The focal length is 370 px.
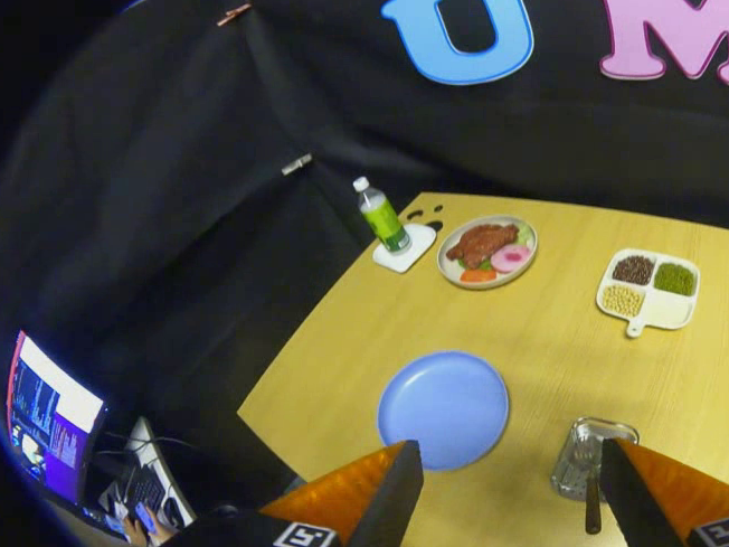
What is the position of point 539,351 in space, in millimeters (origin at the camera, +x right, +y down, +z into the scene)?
(248, 131, 473)

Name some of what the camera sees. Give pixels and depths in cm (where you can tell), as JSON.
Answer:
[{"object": "bare blue plate", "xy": [444, 409], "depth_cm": 48.4}, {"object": "white coaster", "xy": [406, 258], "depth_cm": 79.4}, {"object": "bottle", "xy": [380, 214], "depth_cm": 75.5}, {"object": "wire cutlery holder", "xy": [585, 456]}]

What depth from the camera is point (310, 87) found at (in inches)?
35.82

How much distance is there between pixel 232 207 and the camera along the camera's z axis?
1023mm

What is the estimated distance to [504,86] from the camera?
582 mm

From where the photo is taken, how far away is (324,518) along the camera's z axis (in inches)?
3.40

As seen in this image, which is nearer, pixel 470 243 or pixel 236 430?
pixel 470 243

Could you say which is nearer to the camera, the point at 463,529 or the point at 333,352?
the point at 463,529

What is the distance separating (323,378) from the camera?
0.67 metres

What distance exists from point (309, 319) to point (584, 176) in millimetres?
684

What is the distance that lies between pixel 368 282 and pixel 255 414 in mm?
407

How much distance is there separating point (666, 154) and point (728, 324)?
0.37 m

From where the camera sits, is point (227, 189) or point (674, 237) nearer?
point (674, 237)

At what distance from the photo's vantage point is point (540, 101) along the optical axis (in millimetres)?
557

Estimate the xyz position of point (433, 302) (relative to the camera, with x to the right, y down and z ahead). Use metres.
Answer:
(0.125, 0.061, 0.662)

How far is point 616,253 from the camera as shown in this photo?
1.695 feet

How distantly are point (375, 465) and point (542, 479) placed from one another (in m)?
0.36

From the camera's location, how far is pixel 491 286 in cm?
60.6
